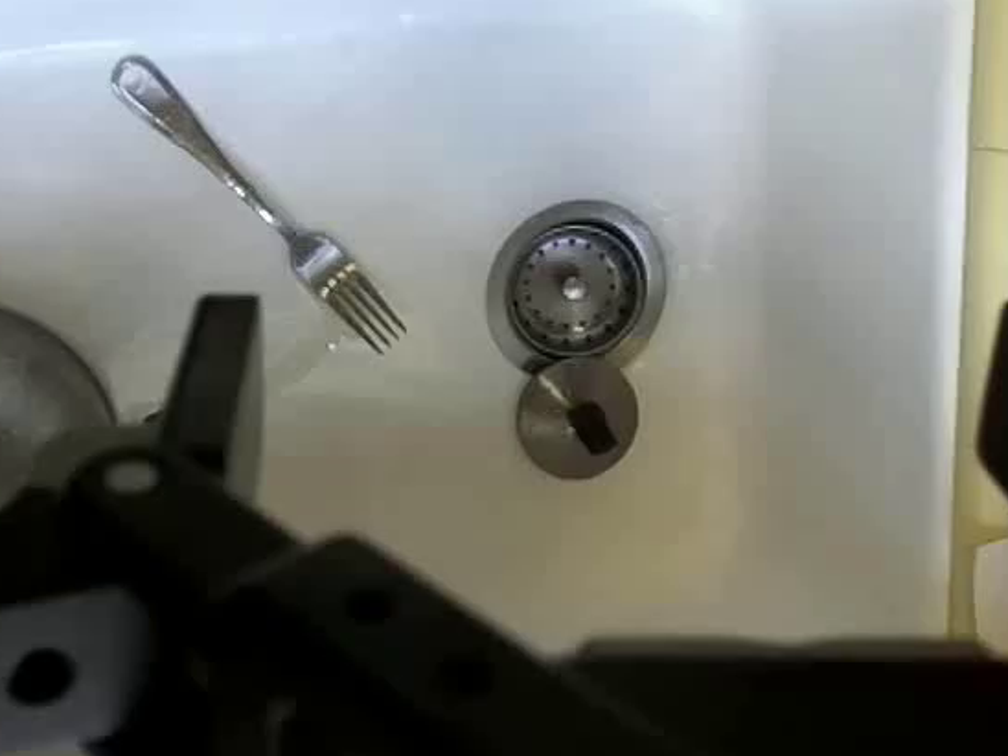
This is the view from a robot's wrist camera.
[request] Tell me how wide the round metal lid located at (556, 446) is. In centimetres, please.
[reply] I'd say 7.4 cm.
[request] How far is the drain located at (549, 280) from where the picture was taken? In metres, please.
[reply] Roughly 0.792 m from the viewpoint.
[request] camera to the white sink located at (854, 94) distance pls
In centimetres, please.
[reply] The camera is 72.3 cm from the white sink located at (854, 94).
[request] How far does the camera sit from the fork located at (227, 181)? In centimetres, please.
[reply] 73.4 cm, roughly.
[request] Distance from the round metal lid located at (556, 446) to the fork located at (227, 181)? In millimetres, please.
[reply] Approximately 256 mm.
